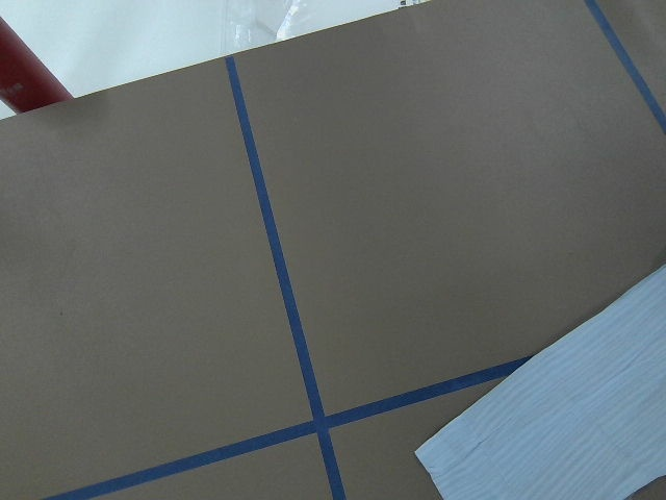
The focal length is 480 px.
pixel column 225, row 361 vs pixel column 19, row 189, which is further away pixel column 19, row 189
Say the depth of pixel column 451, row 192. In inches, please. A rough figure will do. about 18 in
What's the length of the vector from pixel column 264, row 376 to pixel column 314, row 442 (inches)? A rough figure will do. about 3 in
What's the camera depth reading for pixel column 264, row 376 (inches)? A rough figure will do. about 17 in
